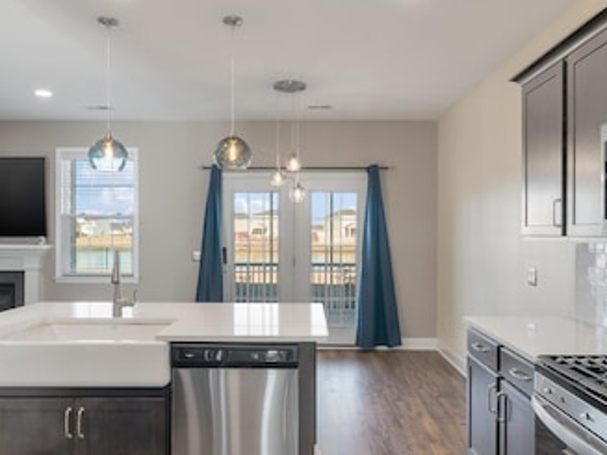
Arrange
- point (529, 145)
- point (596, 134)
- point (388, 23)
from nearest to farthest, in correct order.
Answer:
point (596, 134), point (529, 145), point (388, 23)

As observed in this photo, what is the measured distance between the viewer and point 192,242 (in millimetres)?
7133

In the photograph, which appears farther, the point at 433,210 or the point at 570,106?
the point at 433,210

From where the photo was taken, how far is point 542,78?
9.98 ft

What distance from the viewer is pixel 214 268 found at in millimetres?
6900

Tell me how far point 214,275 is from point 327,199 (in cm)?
162

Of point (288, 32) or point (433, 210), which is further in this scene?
point (433, 210)

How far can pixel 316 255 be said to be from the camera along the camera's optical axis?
7.14 m

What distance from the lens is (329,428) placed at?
13.8ft

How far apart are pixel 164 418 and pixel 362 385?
2954 mm

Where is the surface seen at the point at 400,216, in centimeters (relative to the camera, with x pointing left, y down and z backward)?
(-115, -12, -713)

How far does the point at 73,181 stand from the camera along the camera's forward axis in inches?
285

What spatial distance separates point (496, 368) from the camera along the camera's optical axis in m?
2.74

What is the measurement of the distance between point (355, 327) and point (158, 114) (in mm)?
3396

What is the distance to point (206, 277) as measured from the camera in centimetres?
689

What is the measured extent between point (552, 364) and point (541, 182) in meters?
1.29

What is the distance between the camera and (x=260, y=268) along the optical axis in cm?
712

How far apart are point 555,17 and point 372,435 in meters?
3.00

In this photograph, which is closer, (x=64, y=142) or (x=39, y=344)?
(x=39, y=344)

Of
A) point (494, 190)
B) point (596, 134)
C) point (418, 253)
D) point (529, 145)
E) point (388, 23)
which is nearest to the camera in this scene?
point (596, 134)

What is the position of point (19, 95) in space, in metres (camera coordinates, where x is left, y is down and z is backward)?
(2.88, -1.33, -6.03)

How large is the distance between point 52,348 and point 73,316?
76cm

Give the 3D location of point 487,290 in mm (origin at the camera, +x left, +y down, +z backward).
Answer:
(-1630, 568, -5285)
